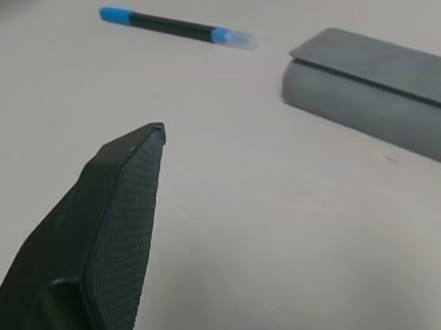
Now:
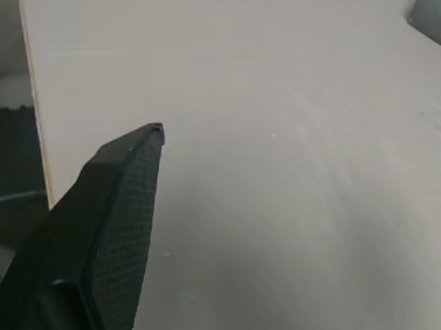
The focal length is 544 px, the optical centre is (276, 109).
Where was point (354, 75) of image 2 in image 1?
[235, 173]
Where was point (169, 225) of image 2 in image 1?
out of view
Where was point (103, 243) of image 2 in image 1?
on the gripper
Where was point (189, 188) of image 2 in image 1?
out of view
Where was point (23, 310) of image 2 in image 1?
on the gripper
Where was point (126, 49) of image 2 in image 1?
[3, 213]
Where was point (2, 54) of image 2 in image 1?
out of view
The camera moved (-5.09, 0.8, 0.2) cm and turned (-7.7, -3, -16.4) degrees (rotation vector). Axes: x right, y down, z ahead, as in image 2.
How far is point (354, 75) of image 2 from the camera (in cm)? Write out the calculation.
In image 1: (235, 173)
Lens distortion: small
Without the rotation = (235, 173) rotated by (7.7, 3, 16.4) degrees = (257, 90)
Parallax in x = 257 − 354 = -97 px
Pixels from centre = 257 − 276 = -19 px
Depth = (focal length × move right − pixels from centre × move ahead) ÷ parallax = (544 × (-5.09) − (-19) × 0.2) ÷ (-97) = (-2768.96 − (-3.8)) ÷ (-97) = -2765.16 ÷ (-97) = 28.5 cm
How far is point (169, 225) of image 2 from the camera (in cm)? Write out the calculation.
In image 1: out of view, so can't triangulate
Depth by eye ≈ 21.3 cm
